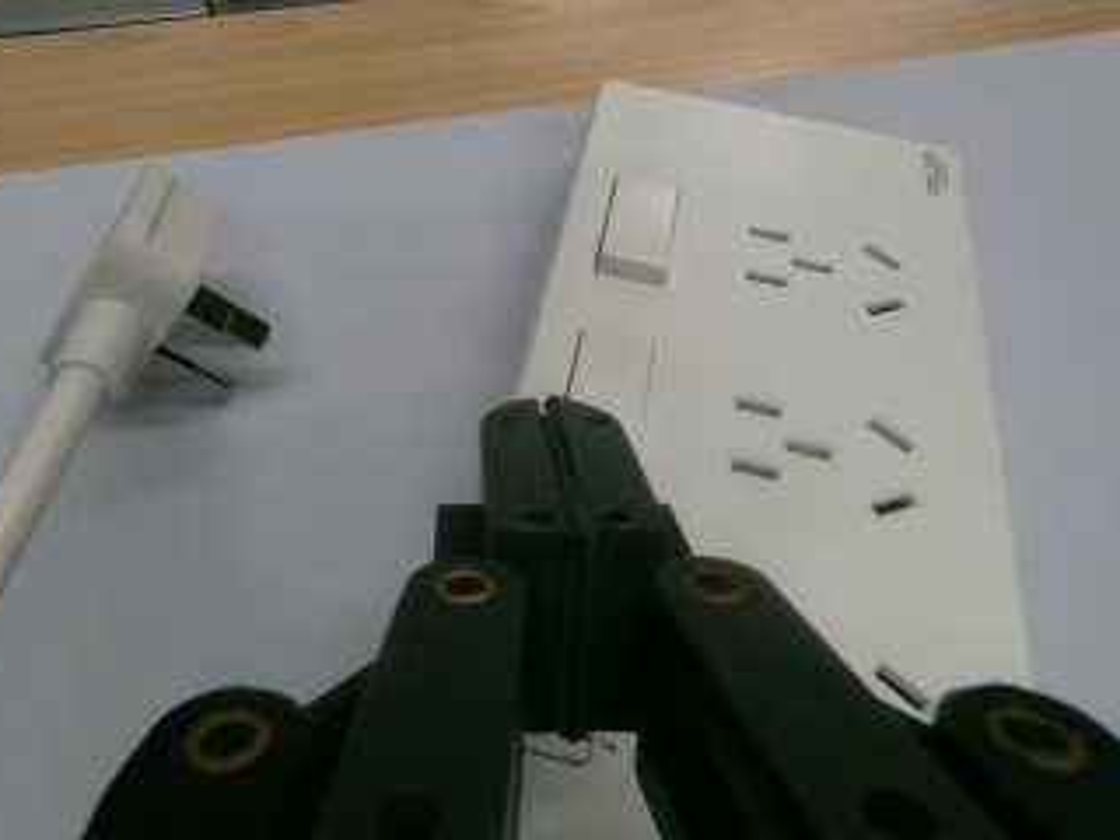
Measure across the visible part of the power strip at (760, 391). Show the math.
Actual size ≈ 8.3 cm
Opposite edges: (535, 346), (994, 439)
Apparent size = √((994 − 535)² + (439 − 346)²) = 468 px
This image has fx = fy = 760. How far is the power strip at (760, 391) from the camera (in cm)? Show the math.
Depth = focal length × actual size ÷ apparent size = 760 × 8.3 ÷ 468 = 13.5 cm
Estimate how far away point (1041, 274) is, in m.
0.189
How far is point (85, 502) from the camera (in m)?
0.147
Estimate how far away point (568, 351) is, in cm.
13.9
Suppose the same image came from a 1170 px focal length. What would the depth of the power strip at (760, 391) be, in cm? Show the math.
Depth = focal length × actual size ÷ apparent size = 1170 × 8.3 ÷ 468 = 20.8 cm
